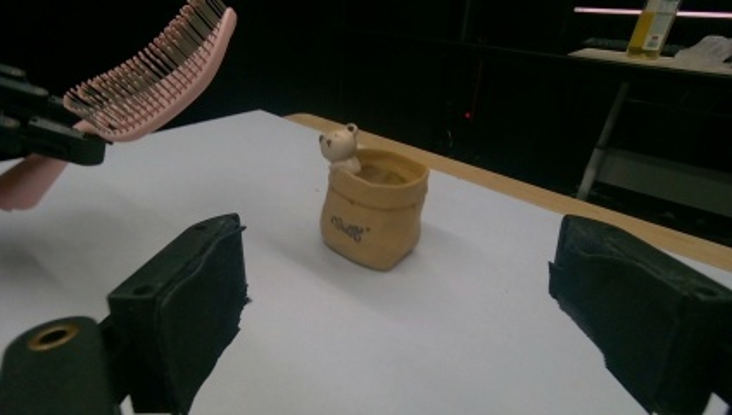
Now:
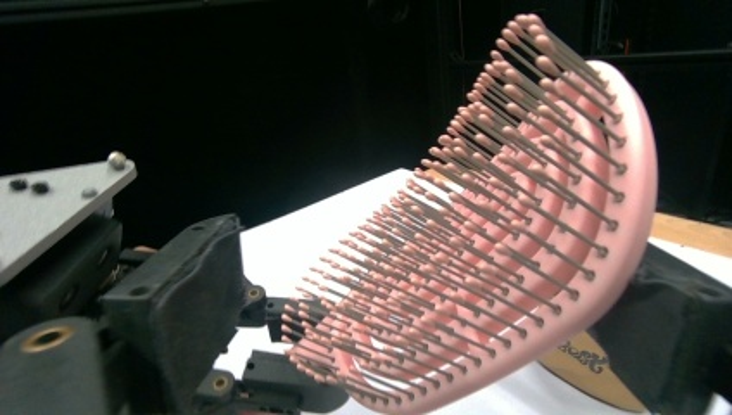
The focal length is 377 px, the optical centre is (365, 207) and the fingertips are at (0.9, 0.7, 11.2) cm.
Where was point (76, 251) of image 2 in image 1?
out of view
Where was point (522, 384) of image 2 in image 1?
[309, 259]
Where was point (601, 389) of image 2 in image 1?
[361, 255]
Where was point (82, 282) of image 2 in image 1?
out of view
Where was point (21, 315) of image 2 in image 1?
out of view
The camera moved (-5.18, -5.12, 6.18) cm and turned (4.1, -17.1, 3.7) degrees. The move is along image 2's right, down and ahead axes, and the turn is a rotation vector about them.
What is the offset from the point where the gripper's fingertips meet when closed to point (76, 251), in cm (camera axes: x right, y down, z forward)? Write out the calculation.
Same point in image 1: out of view, so can't triangulate
Depth ~ 13.6 cm
Right of the camera = (x - centre x) * depth / focal length = (76 - 365) * 13.6 / 377 = -10.4 cm
Down from the camera = (y - centre y) * depth / focal length = (251 - 207) * 13.6 / 377 = 1.6 cm
From the fingertips = (right, down, depth) - fingertips = (-10.4, 1.6, 13.6) - (0.9, 0.7, 11.2) = (-11.3, 0.9, 2.4) cm
Would closing now pinch that exact spot? no
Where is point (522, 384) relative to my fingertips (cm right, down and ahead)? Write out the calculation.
Same point in image 1: (309, 259)
Lens distortion: small
Without the rotation = (309, 259) rotated by (-4.1, 17.1, -3.7) degrees = (427, 287)
Disparity in y = 287 - 384 = -97 px
Pixels from centre = 287 - 207 = 80 px
Depth = (focal length * move down - pixels from centre * move ahead) / disparity = (377 * (-5.12) - 80 * 6.18) / (-97) = (-1930.24 - 494.4) / (-97) = -2424.64 / (-97) = 25.0 cm
Right of the camera ~ 10.5 cm
Down from the camera ~ 11.8 cm
From the fingertips = (right, down, depth) - fingertips = (10.5, 11.8, 25.0) - (0.9, 0.7, 11.2) = (9.6, 11.1, 13.8) cm
Would closing now pinch that exact spot? no
